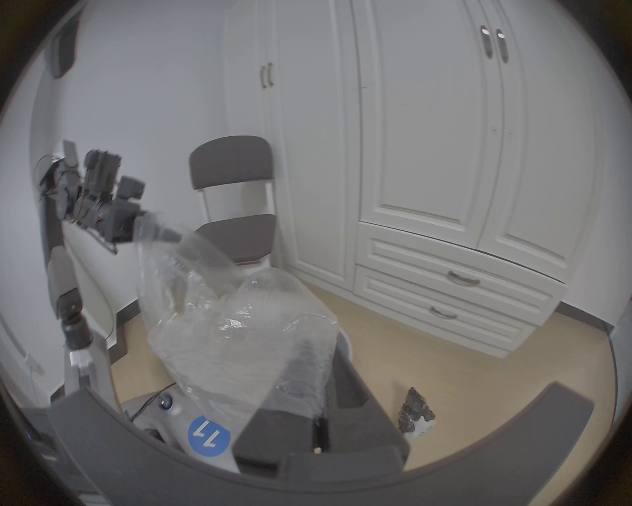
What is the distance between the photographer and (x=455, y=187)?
0.37 metres

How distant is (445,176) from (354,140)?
29.2 cm

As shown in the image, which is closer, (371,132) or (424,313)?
(371,132)

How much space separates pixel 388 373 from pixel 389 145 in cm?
77.5

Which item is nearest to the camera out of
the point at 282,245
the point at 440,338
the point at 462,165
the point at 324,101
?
the point at 462,165

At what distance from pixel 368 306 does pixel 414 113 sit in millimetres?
786

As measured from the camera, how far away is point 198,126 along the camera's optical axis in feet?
2.32

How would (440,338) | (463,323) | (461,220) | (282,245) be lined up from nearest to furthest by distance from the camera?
(461,220), (463,323), (440,338), (282,245)

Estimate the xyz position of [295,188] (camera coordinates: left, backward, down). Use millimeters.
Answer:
(86, -715, -284)

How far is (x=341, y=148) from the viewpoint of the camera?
51.2 cm

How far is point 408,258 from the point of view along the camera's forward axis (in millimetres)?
545

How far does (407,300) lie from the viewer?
0.63 m

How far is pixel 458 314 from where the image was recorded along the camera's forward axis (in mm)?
507

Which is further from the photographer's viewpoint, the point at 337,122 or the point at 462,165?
the point at 337,122

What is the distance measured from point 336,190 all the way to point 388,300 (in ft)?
1.65

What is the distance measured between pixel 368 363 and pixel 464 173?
707 mm

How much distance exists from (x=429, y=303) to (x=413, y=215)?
351mm

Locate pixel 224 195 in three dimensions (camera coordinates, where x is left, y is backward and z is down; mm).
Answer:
(628, -1062, -399)

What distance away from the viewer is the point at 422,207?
45.4 centimetres

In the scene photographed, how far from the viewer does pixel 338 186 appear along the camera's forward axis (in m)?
0.59

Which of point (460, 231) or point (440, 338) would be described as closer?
point (460, 231)

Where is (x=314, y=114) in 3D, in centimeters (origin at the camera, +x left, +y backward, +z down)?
(0.5, -49.8, -48.8)

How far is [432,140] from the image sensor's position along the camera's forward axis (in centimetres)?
35.0
